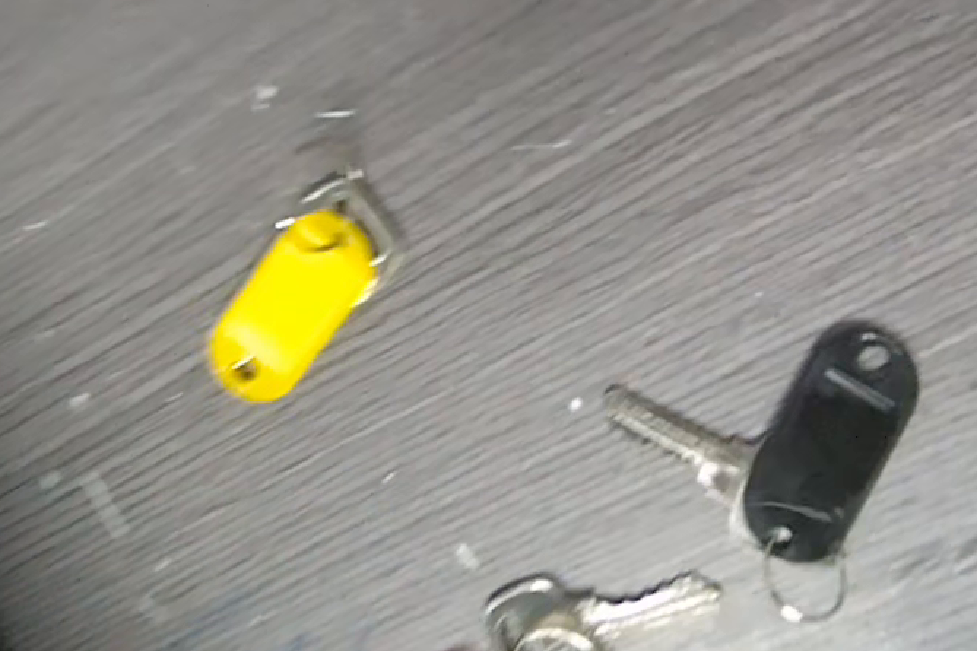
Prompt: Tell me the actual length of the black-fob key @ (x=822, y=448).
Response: Roughly 50 millimeters at its longest.

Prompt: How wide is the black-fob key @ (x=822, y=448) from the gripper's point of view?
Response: It measures about 24 millimeters.

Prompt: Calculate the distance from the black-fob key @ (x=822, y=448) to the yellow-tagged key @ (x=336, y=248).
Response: I'd say 112 millimeters.

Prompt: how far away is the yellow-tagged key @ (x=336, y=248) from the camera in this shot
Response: The depth is 219 millimeters.

